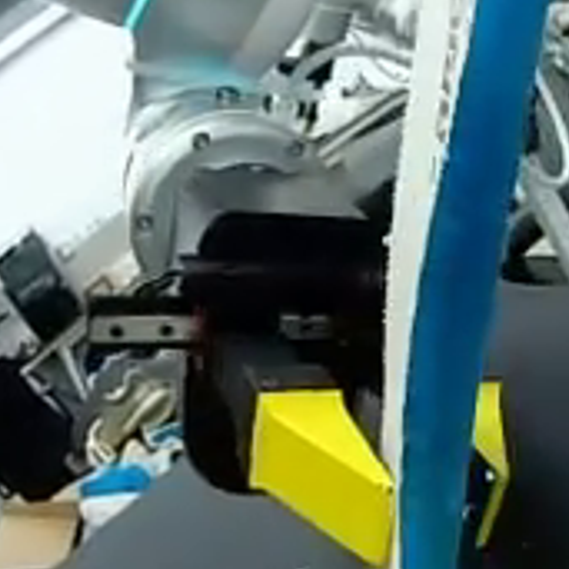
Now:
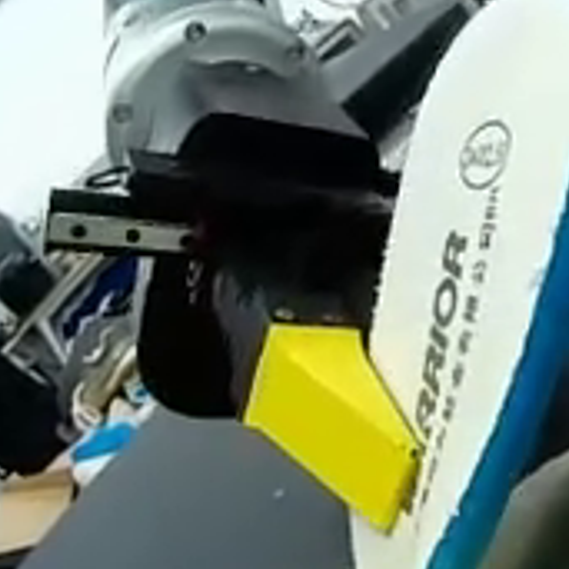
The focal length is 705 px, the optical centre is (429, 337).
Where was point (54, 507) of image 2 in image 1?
[59, 539]
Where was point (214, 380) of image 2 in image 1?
moved
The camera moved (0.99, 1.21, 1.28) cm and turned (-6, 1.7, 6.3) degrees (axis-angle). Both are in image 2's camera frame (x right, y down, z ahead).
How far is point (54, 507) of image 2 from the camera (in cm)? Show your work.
Match in image 1: (59, 539)
Lens distortion: too large to triangulate
Depth by eye ≈ 130.5 cm
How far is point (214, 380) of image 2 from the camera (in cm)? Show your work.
Match in image 1: it moved, so can't triangulate
Depth by eye ≈ 23.0 cm
